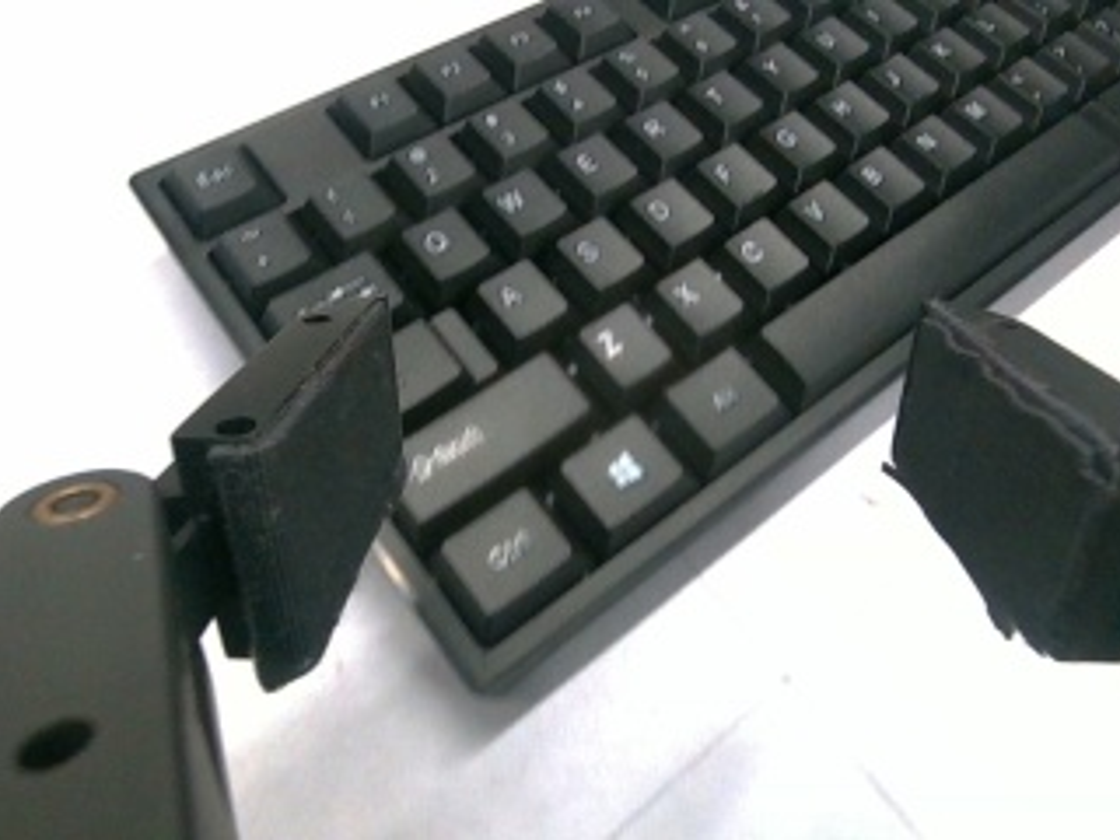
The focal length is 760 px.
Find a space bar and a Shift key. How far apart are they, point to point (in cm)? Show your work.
Space bar: pixel (838, 327), depth ~ 15.0 cm
Shift key: pixel (477, 449), depth ~ 13.0 cm
Offset across the image ~ 7.2 cm
Depth offset = 15.0 - 13.0 = 2.0 cm
Distance = sqrt(offset across the image**2 + depth offset**2) = sqrt(7.2**2 + 2.0**2) = 7.5 cm
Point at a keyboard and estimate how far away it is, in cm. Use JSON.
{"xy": [652, 197], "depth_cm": 15.8}
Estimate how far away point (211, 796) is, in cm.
5.3
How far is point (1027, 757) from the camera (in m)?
0.130
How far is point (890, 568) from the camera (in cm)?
14.5
